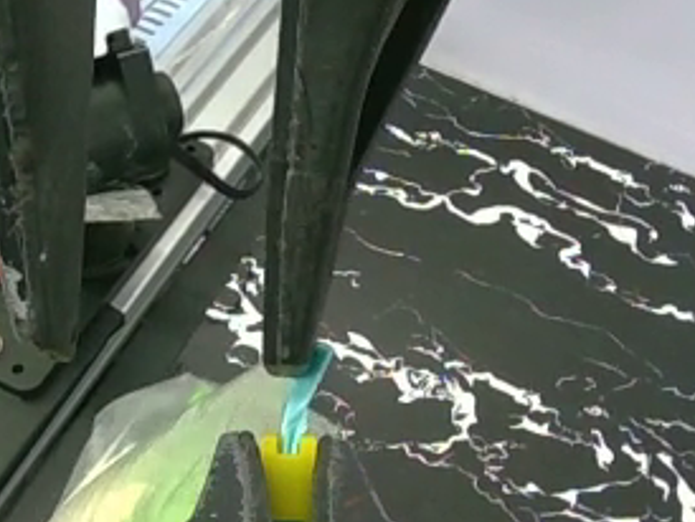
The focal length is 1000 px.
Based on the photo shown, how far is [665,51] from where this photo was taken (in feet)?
2.201

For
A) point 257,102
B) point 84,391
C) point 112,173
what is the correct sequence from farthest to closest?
point 257,102 → point 84,391 → point 112,173

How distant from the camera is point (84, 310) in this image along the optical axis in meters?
0.530

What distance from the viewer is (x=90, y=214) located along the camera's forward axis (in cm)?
46.5

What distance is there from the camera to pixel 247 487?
12.0 cm

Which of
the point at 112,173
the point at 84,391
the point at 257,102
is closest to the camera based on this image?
the point at 112,173

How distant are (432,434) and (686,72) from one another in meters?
0.317

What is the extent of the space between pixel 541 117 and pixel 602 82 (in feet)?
0.166

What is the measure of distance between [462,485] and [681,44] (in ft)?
1.108

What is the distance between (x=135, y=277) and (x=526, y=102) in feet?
0.988

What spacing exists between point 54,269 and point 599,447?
448 millimetres

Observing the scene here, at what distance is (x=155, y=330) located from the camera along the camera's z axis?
1.780 ft

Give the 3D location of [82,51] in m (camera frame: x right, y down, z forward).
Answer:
(-0.039, -0.031, 0.146)

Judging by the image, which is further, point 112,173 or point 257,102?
point 257,102

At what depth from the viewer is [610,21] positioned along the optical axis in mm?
674

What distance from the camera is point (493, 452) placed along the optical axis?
524 mm

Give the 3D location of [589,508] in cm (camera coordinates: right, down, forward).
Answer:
(12.5, 12.8, 51.2)

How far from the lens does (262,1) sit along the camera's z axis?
715mm

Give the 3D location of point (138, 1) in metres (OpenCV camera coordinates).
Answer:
(-0.147, -0.181, 0.701)

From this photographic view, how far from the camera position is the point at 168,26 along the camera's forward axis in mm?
685

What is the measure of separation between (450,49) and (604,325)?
0.238 meters

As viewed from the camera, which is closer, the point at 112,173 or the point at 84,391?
the point at 112,173
